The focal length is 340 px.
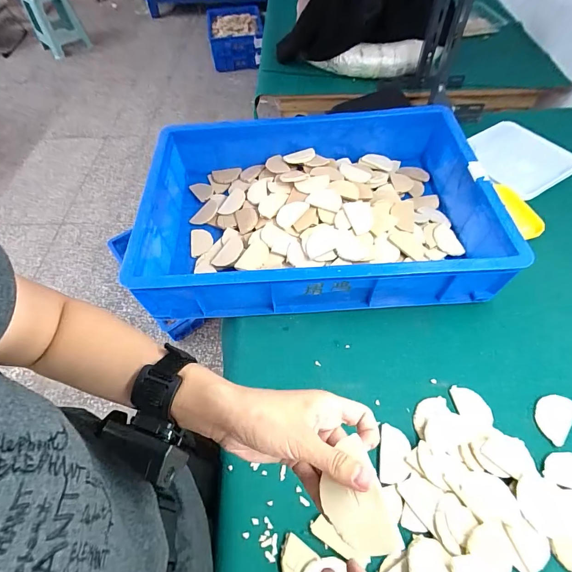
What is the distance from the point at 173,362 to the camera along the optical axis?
0.281m

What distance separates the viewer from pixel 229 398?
10.10 inches

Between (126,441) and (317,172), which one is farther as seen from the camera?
(317,172)

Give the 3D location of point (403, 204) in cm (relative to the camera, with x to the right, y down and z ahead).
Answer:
(22.3, -15.5, 64.4)

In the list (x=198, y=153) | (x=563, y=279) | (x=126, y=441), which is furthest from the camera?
(x=198, y=153)

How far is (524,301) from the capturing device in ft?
1.926

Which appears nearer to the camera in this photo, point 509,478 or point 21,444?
point 21,444

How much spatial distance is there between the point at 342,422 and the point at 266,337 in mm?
314

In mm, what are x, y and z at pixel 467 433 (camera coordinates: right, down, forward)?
(243, 197, 457)

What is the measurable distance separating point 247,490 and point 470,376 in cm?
35.8

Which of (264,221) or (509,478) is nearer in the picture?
(509,478)

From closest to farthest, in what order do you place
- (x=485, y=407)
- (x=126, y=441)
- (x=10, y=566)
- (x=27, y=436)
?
(x=10, y=566)
(x=27, y=436)
(x=126, y=441)
(x=485, y=407)

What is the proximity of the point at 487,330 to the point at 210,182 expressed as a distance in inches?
24.79

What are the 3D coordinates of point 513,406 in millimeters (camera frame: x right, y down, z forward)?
(325, 172, 489)

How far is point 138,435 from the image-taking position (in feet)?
0.907

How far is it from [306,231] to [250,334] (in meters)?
0.207

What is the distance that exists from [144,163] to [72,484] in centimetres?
223.7

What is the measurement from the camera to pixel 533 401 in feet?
1.610

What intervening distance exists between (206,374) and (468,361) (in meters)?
0.431

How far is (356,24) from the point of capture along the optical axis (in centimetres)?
101.7

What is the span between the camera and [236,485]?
445 mm

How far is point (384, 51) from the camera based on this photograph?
0.994 metres

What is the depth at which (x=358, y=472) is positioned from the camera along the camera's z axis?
231mm
